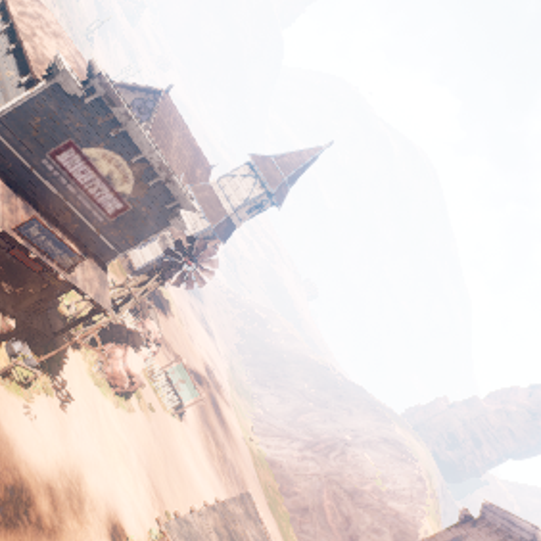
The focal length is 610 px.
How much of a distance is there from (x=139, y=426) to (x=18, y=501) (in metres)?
14.7

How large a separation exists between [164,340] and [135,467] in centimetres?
2053

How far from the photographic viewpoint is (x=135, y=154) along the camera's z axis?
2135 cm

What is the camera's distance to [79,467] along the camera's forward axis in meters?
24.2

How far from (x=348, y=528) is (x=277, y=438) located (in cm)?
1079

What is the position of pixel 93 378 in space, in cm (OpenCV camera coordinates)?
(-885, 527, 2997)

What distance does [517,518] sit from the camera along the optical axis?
21545 millimetres

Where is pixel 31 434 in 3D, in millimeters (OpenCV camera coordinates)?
(-8607, 5840, 21565)

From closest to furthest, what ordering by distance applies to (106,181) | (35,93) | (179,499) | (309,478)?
(35,93) < (106,181) < (179,499) < (309,478)

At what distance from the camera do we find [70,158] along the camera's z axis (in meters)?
19.9

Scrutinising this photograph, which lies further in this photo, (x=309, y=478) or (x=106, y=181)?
(x=309, y=478)

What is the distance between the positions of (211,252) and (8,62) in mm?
14891

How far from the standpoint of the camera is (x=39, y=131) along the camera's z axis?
18287mm

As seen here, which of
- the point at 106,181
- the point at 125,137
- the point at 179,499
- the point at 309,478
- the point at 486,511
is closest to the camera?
the point at 125,137

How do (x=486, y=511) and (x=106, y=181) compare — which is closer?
(x=106, y=181)

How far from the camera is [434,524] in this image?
69.5m

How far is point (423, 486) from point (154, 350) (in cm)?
4202

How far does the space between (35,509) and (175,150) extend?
115ft

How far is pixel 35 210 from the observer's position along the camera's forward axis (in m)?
20.5

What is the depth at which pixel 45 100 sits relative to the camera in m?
17.4

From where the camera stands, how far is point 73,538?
69.5ft

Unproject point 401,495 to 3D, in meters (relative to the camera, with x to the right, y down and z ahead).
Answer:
(12.09, 22.08, 69.90)
